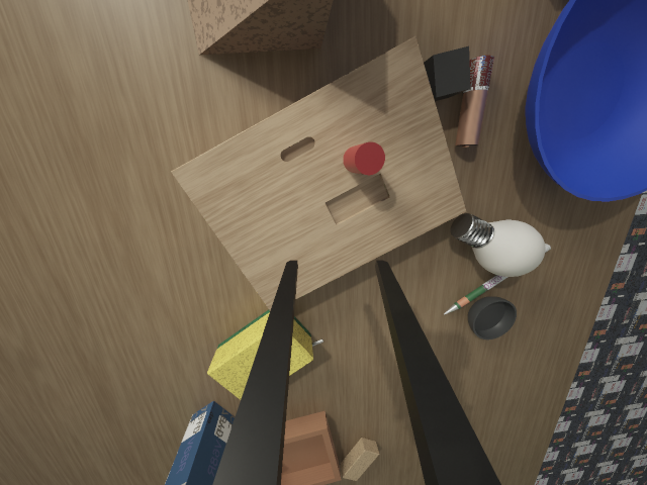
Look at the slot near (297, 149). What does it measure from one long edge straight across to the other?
0.9 cm

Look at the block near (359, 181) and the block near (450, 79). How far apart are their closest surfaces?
0.5 cm

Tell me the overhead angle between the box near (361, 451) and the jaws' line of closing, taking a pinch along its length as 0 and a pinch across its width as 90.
60 degrees

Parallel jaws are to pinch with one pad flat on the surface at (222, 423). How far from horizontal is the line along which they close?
0 degrees

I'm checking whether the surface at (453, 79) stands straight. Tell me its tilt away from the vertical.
90 degrees

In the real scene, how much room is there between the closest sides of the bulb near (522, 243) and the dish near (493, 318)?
4.3 cm

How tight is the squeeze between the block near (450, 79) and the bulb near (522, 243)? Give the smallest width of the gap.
9.9 cm

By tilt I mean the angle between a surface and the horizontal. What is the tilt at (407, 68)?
0 degrees

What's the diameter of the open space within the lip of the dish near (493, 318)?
5.0 cm

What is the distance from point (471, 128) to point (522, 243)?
10.7 cm

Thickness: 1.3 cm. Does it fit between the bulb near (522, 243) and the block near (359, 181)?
no

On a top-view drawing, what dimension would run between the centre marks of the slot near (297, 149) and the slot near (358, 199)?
6.1 cm

